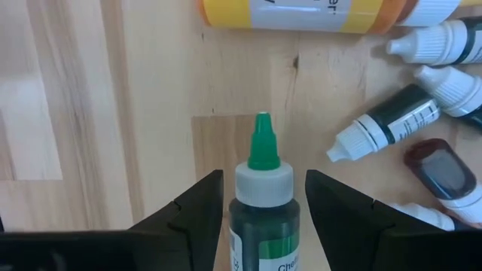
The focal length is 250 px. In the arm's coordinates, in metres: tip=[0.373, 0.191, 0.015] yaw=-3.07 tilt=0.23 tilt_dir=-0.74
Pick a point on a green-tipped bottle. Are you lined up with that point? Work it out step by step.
Green-tipped bottle: pixel (263, 207)
Spot straight below the gripper: (265, 178)
Gap right in the image ≈ 0.000 m
Gap up in the image ≈ -0.011 m
Image right, in the arm's axes = (cos(yaw), sin(yaw)) = (cos(-3.07), sin(-3.07)) = (-0.997, -0.072)
Image up, in the arm's axes = (-sin(yaw), cos(yaw)) = (0.072, -0.997)
Move = gap right × image right + gap up × image up = 0.000 × (-0.997, -0.072) + (-0.011) × (0.072, -0.997) = (-0.001, 0.011) m
New position = tip + move = (0.373, 0.191) + (-0.001, 0.011) = (0.372, 0.202) m
Distance to move = √((-0.001)² + 0.011²) = 0.011 m
Lined up (within 0.02 m)? 0.011 < 0.02, so yes
